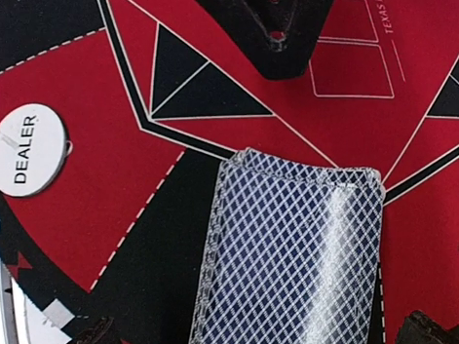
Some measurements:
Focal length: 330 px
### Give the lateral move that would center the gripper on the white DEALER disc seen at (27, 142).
left by 4.4 inches

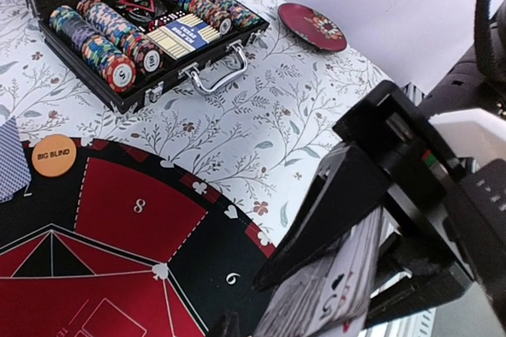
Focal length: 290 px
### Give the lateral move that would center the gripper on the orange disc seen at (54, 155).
left by 8.4 inches

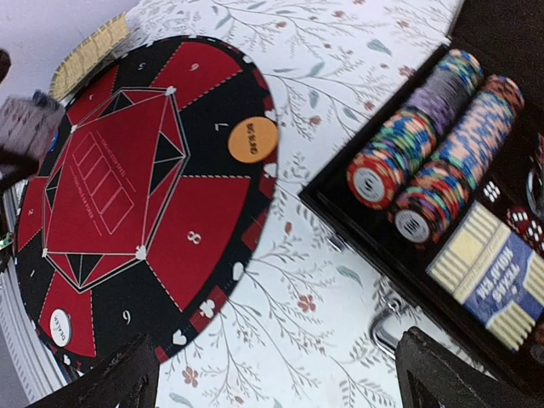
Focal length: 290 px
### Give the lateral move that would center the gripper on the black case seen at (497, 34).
right by 7.7 inches

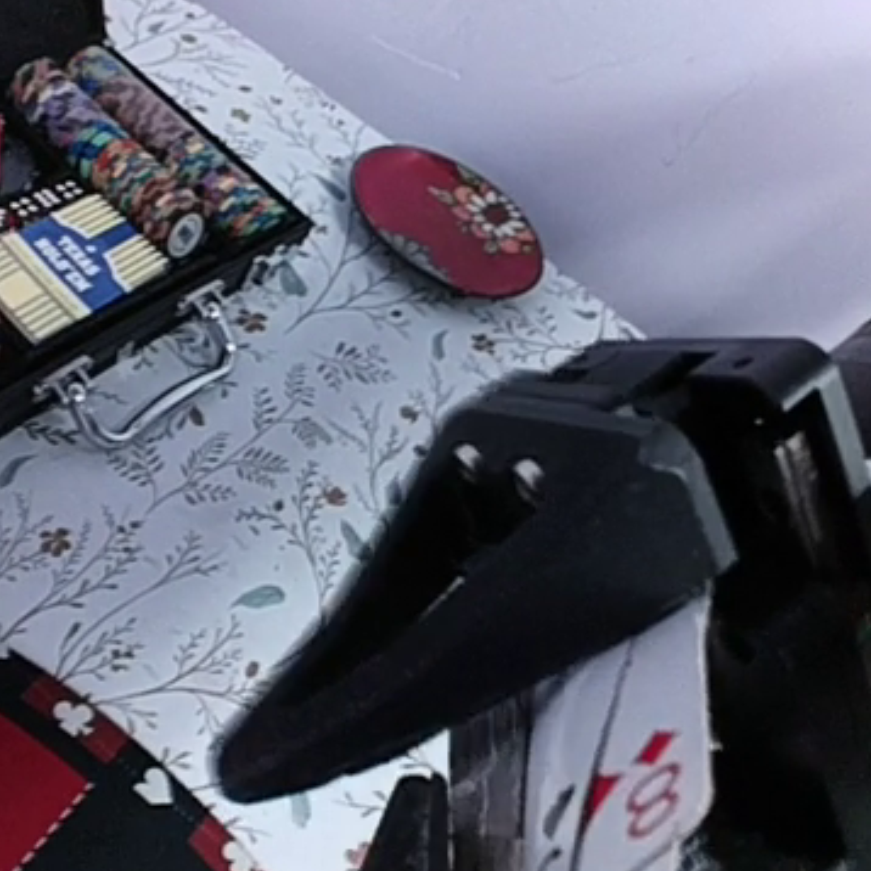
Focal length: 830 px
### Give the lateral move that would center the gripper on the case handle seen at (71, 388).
left by 7.3 inches

